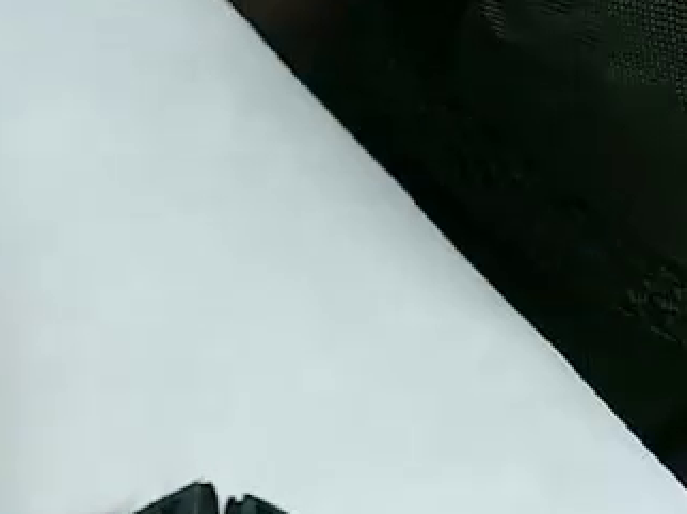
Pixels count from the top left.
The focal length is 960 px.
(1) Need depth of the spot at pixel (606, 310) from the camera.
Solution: 26.0 in
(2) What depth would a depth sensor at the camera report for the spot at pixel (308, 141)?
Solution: 19.1 in
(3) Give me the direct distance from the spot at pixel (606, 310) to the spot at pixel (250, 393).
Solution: 13.1 in
